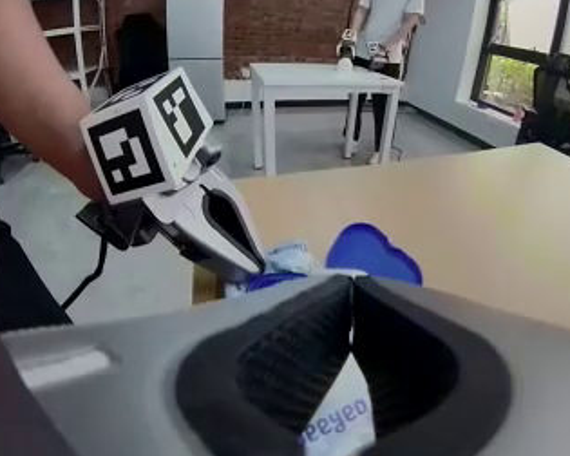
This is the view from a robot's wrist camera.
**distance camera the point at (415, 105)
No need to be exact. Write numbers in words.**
three hundred forty centimetres

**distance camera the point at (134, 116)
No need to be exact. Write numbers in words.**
sixteen centimetres

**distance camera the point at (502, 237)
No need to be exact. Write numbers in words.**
thirty-six centimetres

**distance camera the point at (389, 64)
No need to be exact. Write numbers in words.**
one hundred fifty-three centimetres

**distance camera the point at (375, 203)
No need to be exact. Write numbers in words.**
forty-five centimetres

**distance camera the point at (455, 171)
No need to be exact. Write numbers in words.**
fifty-one centimetres

